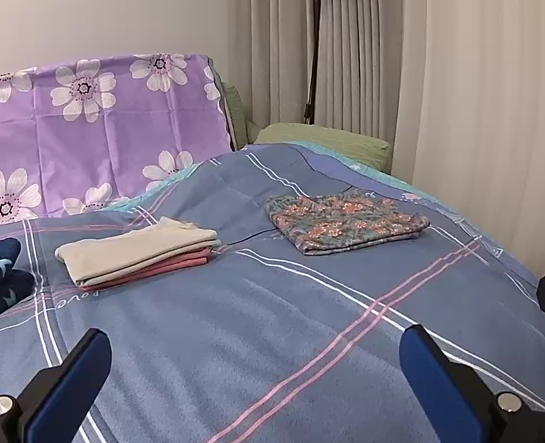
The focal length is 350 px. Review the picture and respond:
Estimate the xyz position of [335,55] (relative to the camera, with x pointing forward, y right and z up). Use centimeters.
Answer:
(117.8, 23.6, 61.5)

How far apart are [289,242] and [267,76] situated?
1.144 meters

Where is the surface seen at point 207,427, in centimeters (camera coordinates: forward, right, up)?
(23.8, -5.0, -16.3)

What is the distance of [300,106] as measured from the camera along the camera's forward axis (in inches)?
54.54

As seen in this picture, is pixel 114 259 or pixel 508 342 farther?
pixel 114 259

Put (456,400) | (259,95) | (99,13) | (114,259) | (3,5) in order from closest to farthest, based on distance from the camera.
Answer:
1. (456,400)
2. (114,259)
3. (3,5)
4. (99,13)
5. (259,95)

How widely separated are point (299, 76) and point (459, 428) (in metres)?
1.432

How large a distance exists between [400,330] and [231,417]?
19.8cm

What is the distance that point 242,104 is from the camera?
5.166ft

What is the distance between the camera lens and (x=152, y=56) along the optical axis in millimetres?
1193

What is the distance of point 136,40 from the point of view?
122.6 centimetres

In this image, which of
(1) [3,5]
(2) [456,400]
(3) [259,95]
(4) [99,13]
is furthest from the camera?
(3) [259,95]

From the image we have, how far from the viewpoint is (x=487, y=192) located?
2.957ft

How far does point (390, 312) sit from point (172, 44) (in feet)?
4.713

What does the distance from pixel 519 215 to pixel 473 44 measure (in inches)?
20.47

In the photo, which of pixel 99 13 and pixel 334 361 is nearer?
pixel 334 361

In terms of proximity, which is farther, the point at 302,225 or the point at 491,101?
the point at 491,101

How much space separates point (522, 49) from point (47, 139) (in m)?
1.449

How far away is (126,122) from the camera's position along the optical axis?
42.92 inches

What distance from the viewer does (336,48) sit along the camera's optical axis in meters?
1.161

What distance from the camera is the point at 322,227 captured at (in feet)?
1.852

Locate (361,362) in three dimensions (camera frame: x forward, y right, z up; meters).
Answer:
(0.307, 0.086, -0.134)

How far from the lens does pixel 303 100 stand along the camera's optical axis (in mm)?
1365
